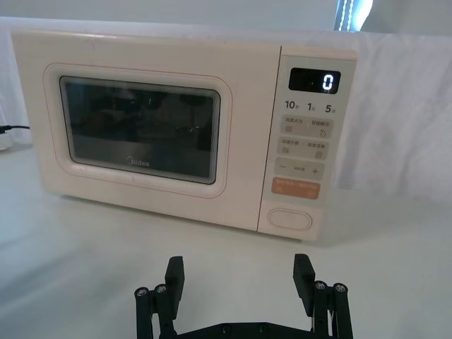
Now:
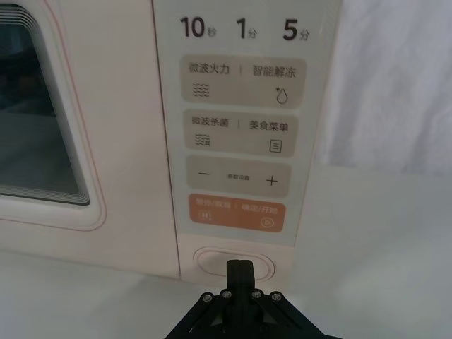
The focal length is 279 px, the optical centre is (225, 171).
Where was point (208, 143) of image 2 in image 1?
[288, 152]
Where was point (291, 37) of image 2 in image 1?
[328, 111]
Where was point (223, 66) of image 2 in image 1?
[299, 120]
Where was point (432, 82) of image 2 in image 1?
[407, 136]
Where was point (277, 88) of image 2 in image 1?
[321, 130]
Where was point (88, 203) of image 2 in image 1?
[213, 182]
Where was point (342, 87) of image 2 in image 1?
[347, 135]
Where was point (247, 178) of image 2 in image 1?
[303, 169]
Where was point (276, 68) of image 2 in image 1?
[321, 122]
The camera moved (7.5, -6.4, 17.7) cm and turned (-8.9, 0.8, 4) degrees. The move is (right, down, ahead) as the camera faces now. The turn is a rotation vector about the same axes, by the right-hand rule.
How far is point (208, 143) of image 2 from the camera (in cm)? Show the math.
Match in image 1: (288, 152)
Lens distortion: small
Without the rotation = (288, 152) rotated by (8.9, -0.8, -4) degrees = (282, 103)
Parallax in x = 282 - 208 = 74 px
Pixels from centre = 282 - 225 = 57 px
Depth = (focal length × move right - pixels from centre × move ahead) / parallax = (279 × 7.5 - 57 × 17.7) / 74 = (2092.5 - 1008.9) / 74 = 1083.6 / 74 = 14.6 cm
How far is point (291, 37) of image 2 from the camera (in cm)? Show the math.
Match in image 1: (328, 111)
Lens distortion: small
Without the rotation = (328, 111) rotated by (8.9, -0.8, -4) degrees = (322, 57)
Parallax in x = 322 - 291 = 31 px
Pixels from centre = 322 - 225 = 97 px
Depth = (focal length × move right - pixels from centre × move ahead) / parallax = (279 × 7.5 - 97 × 17.7) / 31 = (2092.5 - 1716.9) / 31 = 375.6 / 31 = 12.1 cm
